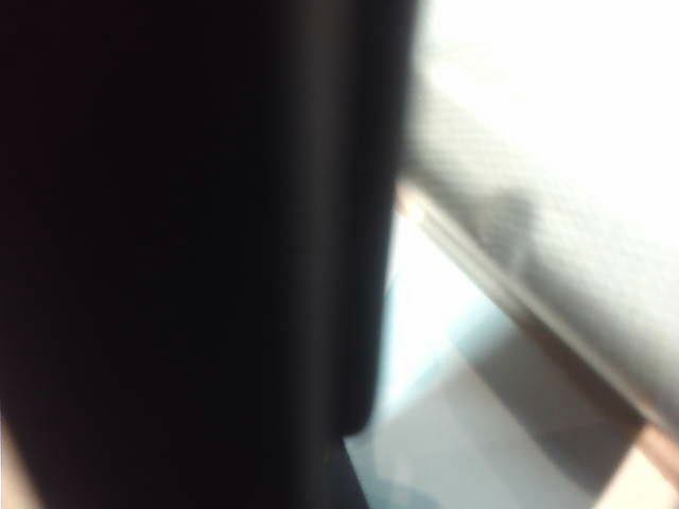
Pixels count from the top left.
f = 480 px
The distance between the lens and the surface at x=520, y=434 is 101 millimetres.
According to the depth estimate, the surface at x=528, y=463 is 99 millimetres from the camera.
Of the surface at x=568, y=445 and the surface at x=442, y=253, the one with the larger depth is the surface at x=442, y=253.
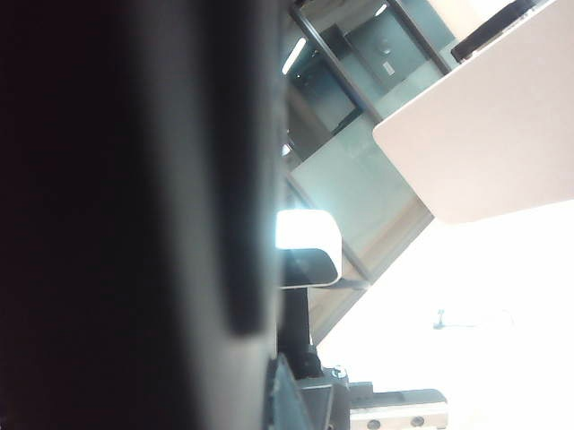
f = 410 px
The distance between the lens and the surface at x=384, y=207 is 3352 millimetres.
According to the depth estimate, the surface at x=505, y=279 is 674 millimetres from the camera.
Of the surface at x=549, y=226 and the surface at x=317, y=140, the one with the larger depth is the surface at x=317, y=140.
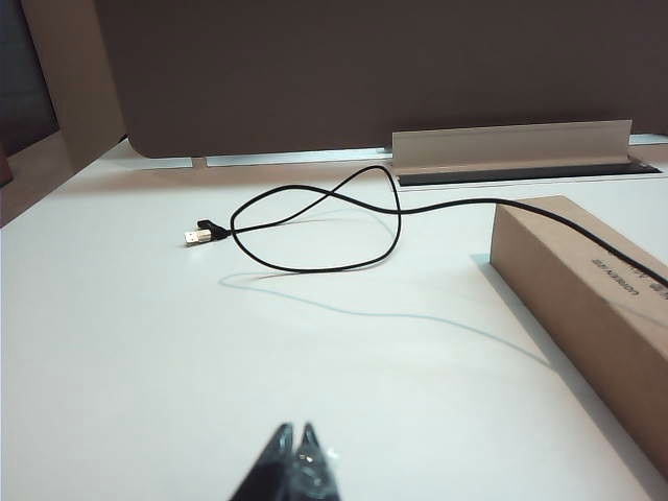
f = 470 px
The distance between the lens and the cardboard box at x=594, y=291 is 307 millimetres.
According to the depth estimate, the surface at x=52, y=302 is 445 millimetres from the camera.
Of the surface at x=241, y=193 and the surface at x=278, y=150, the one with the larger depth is the surface at x=278, y=150.
